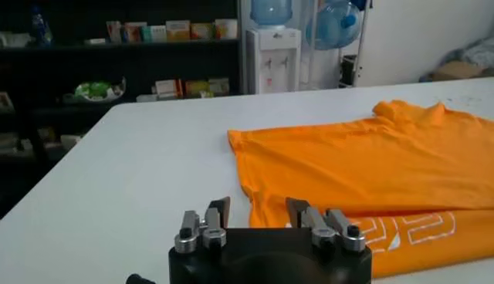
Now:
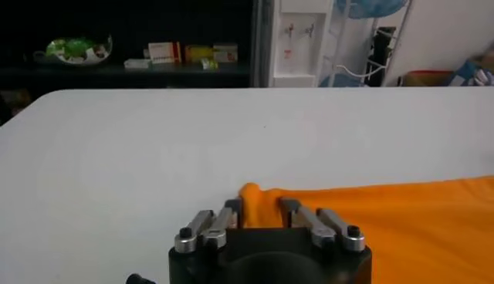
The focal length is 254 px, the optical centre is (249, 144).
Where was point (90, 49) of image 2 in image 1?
[110, 89]
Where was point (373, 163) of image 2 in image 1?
[297, 122]
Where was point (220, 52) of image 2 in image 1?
[214, 85]
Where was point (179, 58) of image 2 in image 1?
[181, 91]
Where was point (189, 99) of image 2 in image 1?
[198, 104]
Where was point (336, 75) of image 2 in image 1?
hidden
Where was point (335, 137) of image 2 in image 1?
[280, 113]
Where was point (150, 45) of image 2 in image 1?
[157, 82]
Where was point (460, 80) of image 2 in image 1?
hidden
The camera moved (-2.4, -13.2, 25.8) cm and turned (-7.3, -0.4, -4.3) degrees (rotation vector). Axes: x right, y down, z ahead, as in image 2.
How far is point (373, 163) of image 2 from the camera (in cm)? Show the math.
Match in image 1: (297, 122)
Lens distortion: small
Corrected for the turn = (297, 122) rotated by (7.3, 0.4, 4.3) degrees = (303, 93)
Parallax in x = 303 - 373 = -70 px
Pixels from centre = 303 - 249 = 54 px
Depth = (focal length * move right - pixels from centre * move ahead) / parallax = (254 * (-2.4) - 54 * 25.8) / (-70) = (-609.6 - 1393.2) / (-70) = -2002.8 / (-70) = 28.6 cm
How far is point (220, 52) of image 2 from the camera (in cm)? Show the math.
Match in image 1: (214, 85)
Lens distortion: small
Corrected for the turn = (214, 85) rotated by (7.3, 0.4, 4.3) degrees = (220, 47)
Parallax in y = 47 - 52 = -5 px, too small to triangulate
Depth by eye: about 154.0 cm
